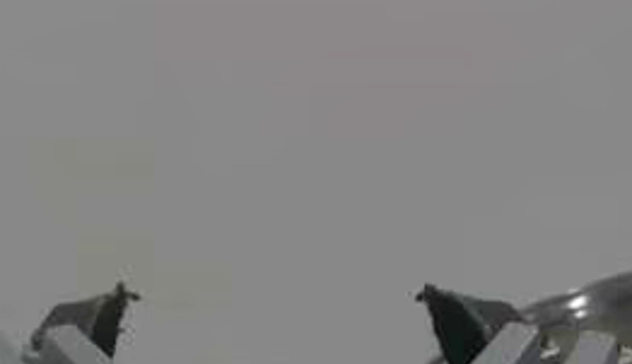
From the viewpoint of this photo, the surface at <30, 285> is 25.1 in away.
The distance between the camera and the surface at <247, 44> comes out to 25.5 in.
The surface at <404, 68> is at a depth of 26.3 in.
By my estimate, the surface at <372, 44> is 26.1 in from the camera.
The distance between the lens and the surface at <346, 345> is 26.6 in.
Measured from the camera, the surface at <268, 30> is 25.6 in away.
